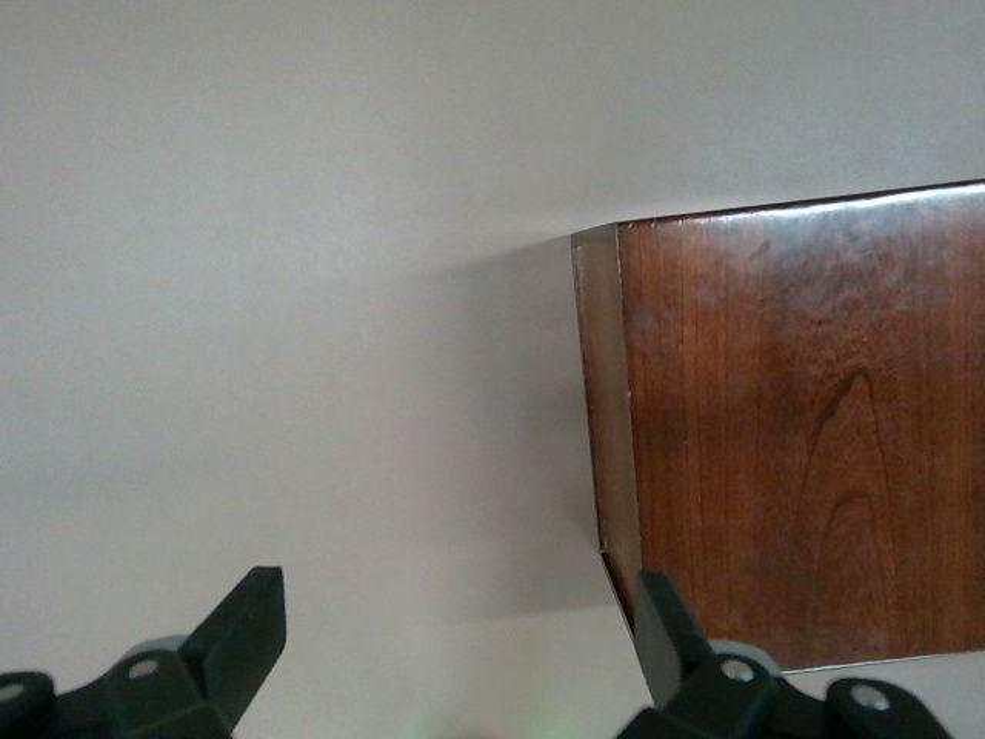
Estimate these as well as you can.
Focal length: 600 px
what's the side-to-side gap from the fingers to the box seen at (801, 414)
Answer: 21.8 cm to the right
What advance is still needed to bring the fingertips level with the box?
Answer: ~24.5 cm
